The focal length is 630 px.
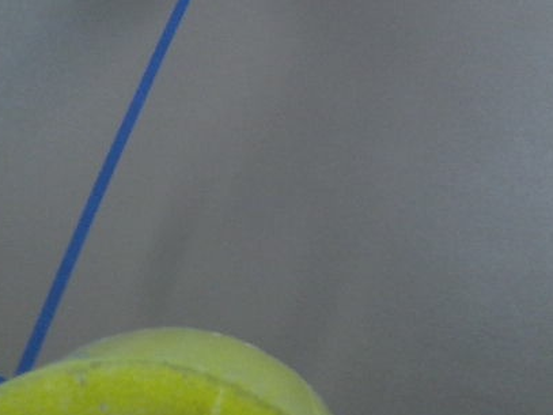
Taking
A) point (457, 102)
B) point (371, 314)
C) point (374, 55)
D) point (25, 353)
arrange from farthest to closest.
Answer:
point (374, 55) > point (457, 102) > point (25, 353) > point (371, 314)

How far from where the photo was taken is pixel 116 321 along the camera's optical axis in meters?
0.404

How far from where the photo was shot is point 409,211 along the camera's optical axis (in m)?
0.402

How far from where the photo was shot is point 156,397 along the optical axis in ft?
0.352

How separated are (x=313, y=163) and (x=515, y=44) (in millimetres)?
167

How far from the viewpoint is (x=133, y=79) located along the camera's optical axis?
1.597ft

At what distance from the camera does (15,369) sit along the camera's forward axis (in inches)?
15.80

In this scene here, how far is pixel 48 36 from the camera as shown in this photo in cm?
52.1

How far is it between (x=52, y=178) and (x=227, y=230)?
142mm

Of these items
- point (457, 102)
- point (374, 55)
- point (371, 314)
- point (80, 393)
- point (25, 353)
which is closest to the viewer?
point (80, 393)

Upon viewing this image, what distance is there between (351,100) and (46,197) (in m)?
0.229

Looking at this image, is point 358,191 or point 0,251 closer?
point 358,191

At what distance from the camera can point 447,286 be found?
377mm

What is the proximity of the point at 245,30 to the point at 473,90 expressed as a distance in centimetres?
17.8

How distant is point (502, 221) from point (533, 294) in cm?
5.0

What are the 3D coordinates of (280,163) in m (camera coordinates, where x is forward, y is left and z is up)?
(0.433, -0.003, 0.030)

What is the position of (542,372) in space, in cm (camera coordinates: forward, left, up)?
(34.7, -15.0, -9.2)

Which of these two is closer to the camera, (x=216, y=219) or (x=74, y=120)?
(x=216, y=219)

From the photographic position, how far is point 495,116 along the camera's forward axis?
421 mm

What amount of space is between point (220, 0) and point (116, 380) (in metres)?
0.442

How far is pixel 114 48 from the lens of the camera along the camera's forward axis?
19.81 inches

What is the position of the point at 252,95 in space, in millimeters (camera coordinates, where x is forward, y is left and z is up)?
(461, 18, 81)

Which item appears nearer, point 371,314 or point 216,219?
point 371,314
